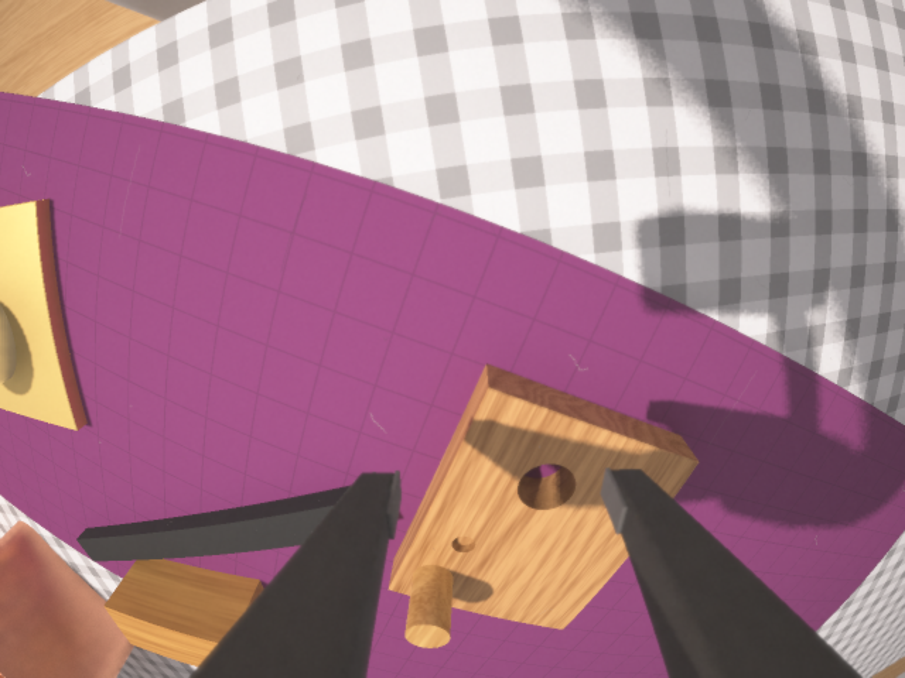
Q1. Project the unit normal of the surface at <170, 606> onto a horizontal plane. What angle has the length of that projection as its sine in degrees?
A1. 90

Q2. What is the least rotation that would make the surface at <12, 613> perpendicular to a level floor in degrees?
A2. 0

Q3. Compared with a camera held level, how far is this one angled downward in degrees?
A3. 70

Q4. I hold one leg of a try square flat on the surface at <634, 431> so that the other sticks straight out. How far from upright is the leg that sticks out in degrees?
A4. 90

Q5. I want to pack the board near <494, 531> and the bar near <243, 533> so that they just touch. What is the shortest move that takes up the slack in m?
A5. 0.01

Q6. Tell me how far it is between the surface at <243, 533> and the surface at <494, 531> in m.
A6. 0.11

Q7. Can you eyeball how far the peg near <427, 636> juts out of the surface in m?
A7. 0.03

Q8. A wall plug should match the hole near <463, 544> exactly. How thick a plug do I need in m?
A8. 0.01

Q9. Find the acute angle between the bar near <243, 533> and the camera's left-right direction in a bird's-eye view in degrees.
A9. 19

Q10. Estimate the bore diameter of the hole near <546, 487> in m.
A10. 0.02

